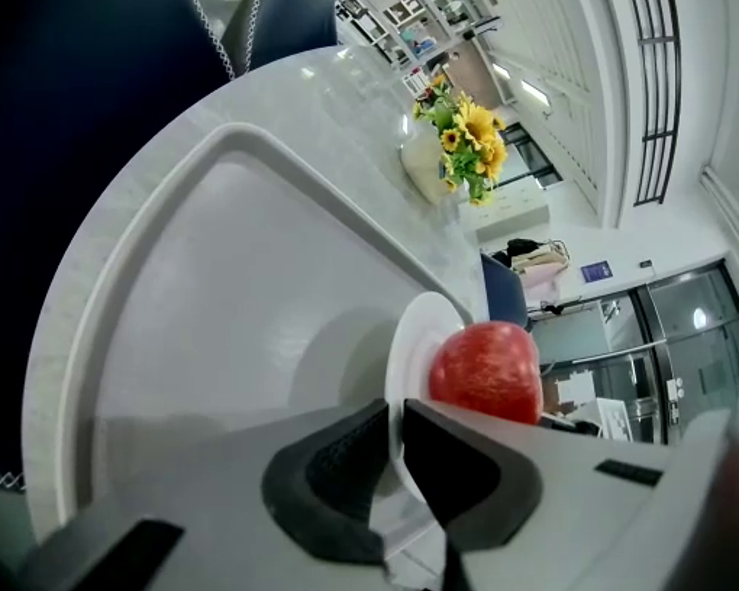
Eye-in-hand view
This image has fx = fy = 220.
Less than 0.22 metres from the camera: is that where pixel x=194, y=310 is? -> yes
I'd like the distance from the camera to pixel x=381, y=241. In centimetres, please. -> roughly 19.7 centimetres
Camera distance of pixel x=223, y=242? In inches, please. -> roughly 4.2 inches
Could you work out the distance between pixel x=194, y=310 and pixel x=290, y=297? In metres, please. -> roughly 0.053 metres
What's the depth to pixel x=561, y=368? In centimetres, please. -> roughly 235.3 centimetres
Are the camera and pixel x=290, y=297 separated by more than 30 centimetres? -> no
